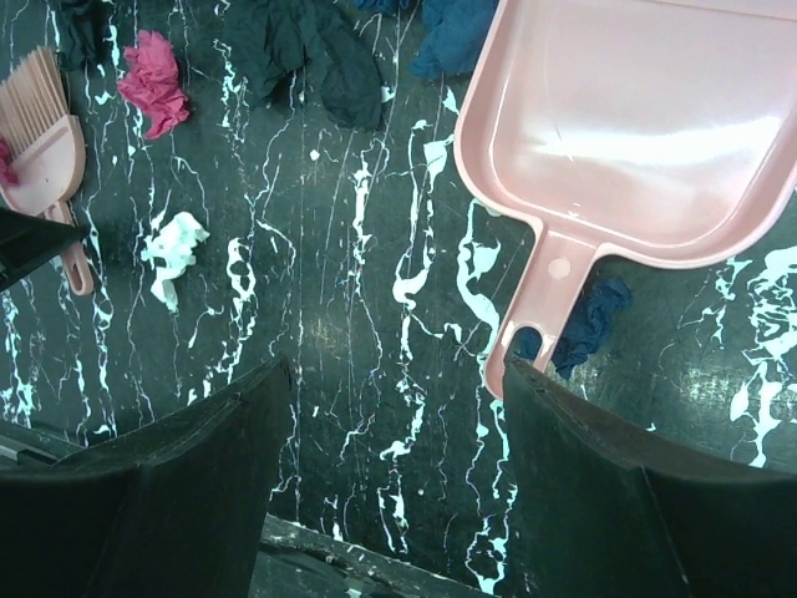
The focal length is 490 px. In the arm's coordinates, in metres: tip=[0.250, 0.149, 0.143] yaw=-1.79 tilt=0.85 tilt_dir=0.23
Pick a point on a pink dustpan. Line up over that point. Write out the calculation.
Pink dustpan: pixel (635, 138)
Where the gripper would land: (502, 316)
Error right in the picture ≈ 0.061 m
Error up in the picture ≈ 0.087 m
Picture right, in the arm's axes = (cos(yaw), sin(yaw)) = (cos(-1.79), sin(-1.79)) = (-0.217, -0.976)
Picture up, in the arm's axes = (-sin(yaw), cos(yaw)) = (0.976, -0.217)
Move = error right × picture right + error up × picture up = 0.061 × (-0.217, -0.976) + 0.087 × (0.976, -0.217) = (0.072, -0.078) m
Target = tip + move = (0.250, 0.149) + (0.072, -0.078) = (0.322, 0.071) m
Distance to move = √(0.072² + (-0.078)²) = 0.106 m
Already lined up (within 0.02 m)? 0.106 ≥ 0.02, so no
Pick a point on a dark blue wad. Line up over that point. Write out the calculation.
Dark blue wad: pixel (592, 318)
Where the gripper would land: (502, 316)
Error right in the picture ≈ 0.047 m
Error up in the picture ≈ 0.004 m
Picture right, in the arm's axes = (cos(yaw), sin(yaw)) = (cos(-1.79), sin(-1.79)) = (-0.217, -0.976)
Picture up, in the arm's axes = (-sin(yaw), cos(yaw)) = (0.976, -0.217)
Move = error right × picture right + error up × picture up = 0.047 × (-0.217, -0.976) + 0.004 × (0.976, -0.217) = (-0.006, -0.047) m
Target = tip + move = (0.250, 0.149) + (-0.006, -0.047) = (0.244, 0.102) m
Distance to move = √((-0.006)² + (-0.047)²) = 0.047 m
Already lined up (within 0.02 m)? 0.047 ≥ 0.02, so no
